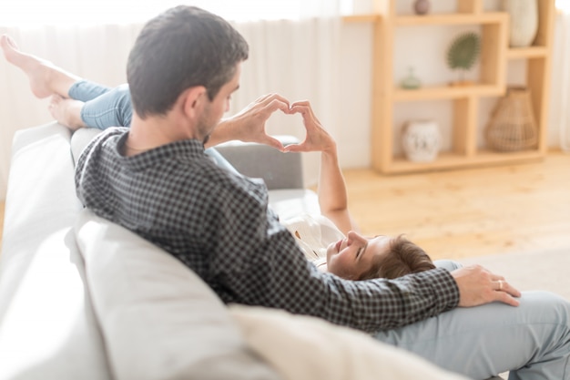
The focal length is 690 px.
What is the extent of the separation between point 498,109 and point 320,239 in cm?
278

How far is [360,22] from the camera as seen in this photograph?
4078mm

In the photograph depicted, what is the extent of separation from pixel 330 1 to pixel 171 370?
3308 mm

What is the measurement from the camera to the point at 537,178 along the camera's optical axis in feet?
13.1

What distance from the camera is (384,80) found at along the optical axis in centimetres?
398

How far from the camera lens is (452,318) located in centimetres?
135

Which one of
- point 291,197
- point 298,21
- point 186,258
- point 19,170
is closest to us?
point 186,258

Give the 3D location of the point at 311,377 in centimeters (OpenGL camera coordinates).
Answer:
(3, -20, -74)

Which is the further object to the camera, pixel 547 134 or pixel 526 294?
pixel 547 134

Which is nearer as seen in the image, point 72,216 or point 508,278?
point 72,216

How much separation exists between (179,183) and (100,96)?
3.91ft

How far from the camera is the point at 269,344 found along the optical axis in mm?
776

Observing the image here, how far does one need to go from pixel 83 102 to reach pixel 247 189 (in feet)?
4.60

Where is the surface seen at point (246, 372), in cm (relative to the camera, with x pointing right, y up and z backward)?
(-4, -19, -71)

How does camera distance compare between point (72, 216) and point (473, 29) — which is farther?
point (473, 29)

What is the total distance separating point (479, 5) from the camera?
3969 mm

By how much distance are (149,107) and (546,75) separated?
11.8 ft

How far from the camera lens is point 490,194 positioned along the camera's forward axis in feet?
12.2

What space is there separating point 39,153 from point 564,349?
1.49 metres

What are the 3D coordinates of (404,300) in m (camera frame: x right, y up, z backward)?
(0.23, -0.21, -1.31)

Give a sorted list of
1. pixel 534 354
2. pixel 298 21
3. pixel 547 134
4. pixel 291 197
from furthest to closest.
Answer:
pixel 547 134 → pixel 298 21 → pixel 291 197 → pixel 534 354

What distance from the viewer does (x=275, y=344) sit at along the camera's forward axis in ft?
2.53

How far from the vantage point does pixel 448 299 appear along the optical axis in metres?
1.35
